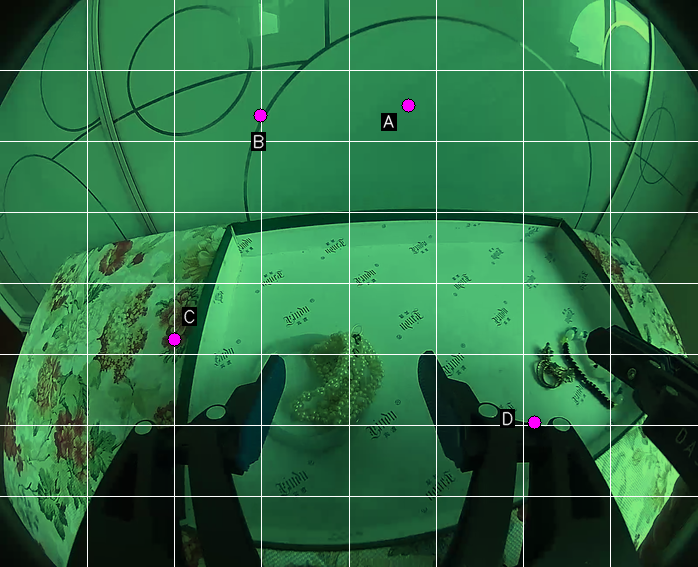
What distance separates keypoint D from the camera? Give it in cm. Roughly 12.8 cm.
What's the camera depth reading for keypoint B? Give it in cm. Roughly 20.8 cm.
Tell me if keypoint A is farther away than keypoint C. Yes.
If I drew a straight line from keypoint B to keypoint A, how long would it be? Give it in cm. Roughly 14.4 cm.
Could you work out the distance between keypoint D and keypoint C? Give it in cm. Roughly 25.8 cm.
